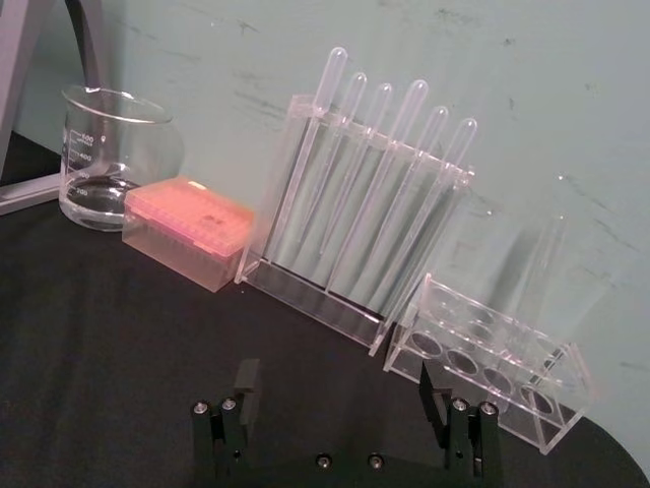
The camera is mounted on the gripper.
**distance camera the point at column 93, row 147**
0.349 meters

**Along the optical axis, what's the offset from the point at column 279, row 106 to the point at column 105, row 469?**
-0.180 meters

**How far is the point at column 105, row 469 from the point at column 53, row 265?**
0.186 meters

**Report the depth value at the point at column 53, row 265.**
0.326 meters

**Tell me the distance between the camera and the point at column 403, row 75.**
0.347 meters

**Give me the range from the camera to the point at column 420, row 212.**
0.371 meters

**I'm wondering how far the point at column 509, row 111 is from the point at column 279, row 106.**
0.208 meters

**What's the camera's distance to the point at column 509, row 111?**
0.331 meters

